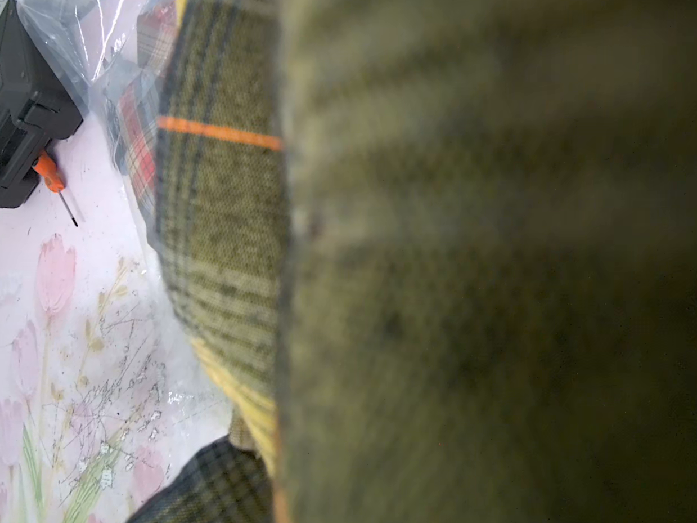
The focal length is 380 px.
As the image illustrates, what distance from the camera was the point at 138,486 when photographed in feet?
1.44

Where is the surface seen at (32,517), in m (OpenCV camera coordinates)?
(-0.432, 0.324, 0.550)

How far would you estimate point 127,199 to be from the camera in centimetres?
45.6

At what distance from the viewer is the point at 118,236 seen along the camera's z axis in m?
0.47

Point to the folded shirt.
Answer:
(225, 229)

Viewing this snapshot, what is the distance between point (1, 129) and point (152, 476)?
1.512 feet

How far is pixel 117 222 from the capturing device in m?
0.47

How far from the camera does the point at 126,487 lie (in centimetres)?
44.8

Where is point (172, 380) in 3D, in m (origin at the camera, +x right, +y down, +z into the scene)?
(-0.186, 0.115, 0.413)

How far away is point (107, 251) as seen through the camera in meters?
0.48

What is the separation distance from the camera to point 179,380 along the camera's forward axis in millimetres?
408

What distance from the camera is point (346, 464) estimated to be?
0.197 ft

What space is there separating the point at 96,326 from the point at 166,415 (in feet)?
0.53

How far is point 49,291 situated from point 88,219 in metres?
0.13
